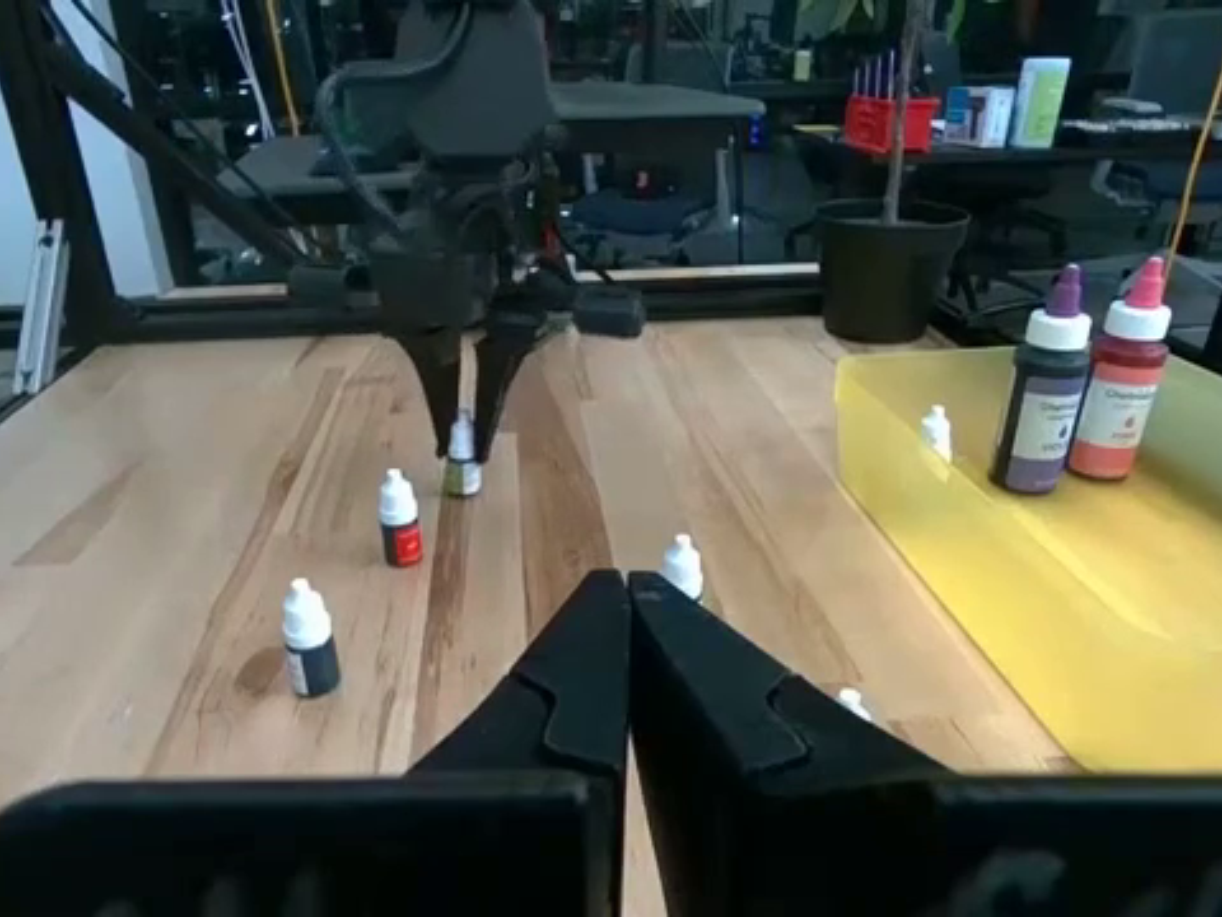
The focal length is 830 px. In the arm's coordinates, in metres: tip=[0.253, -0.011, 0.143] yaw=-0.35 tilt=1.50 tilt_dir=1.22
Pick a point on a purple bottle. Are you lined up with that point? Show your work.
Purple bottle: pixel (1052, 357)
Going straight down, the gripper lands: below the image
Offset right in the image ≈ 0.246 m
Offset up in the image ≈ 0.311 m
Image right, in the arm's axes = (cos(yaw), sin(yaw)) = (cos(-0.35), sin(-0.35)) = (0.939, -0.343)
Image up, in the arm's axes = (-sin(yaw), cos(yaw)) = (0.343, 0.939)
Move = offset right × image right + offset up × image up = 0.246 × (0.939, -0.343) + 0.311 × (0.343, 0.939) = (0.338, 0.208) m
Target = tip + move = (0.253, -0.011) + (0.338, 0.208) = (0.591, 0.197) m
Length of the move = √(0.338² + 0.208²) = 0.397 m
Lined up (within 0.02 m)? 0.397 ≥ 0.02, so no
